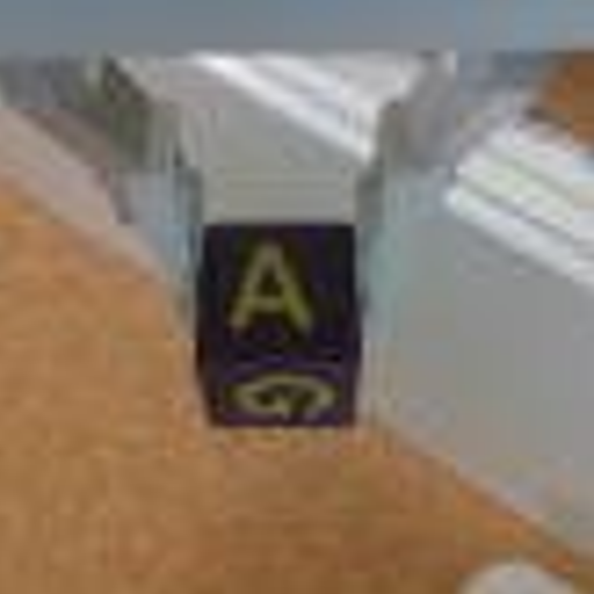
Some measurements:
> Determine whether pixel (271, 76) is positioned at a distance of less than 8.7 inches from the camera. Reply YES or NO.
NO
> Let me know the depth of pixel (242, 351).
The picture puts pixel (242, 351) at a depth of 6.5 inches.
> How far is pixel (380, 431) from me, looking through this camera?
The picture puts pixel (380, 431) at a depth of 20.1 inches.
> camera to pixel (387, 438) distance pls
The camera depth at pixel (387, 438) is 20.0 inches.
